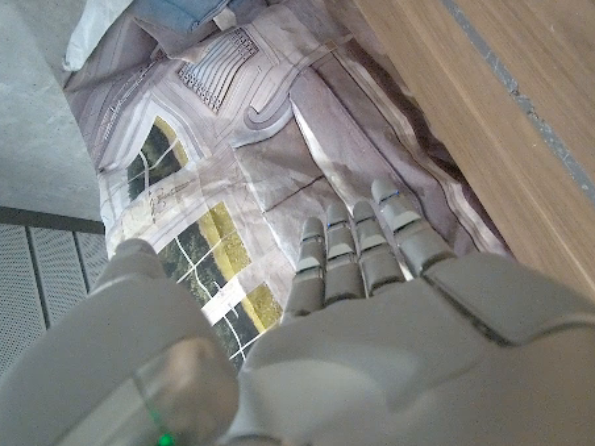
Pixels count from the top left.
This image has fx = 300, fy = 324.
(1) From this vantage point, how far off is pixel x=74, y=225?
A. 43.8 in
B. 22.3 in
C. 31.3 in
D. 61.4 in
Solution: D. 61.4 in
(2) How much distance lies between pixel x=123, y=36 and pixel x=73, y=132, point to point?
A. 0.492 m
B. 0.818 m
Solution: A. 0.492 m
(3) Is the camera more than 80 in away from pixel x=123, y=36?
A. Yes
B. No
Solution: B. No
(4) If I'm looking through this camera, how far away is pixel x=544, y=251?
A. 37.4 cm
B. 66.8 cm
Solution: A. 37.4 cm
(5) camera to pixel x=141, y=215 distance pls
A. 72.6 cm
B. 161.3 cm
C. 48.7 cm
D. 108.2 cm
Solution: A. 72.6 cm
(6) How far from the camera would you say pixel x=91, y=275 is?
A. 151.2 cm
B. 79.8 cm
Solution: A. 151.2 cm
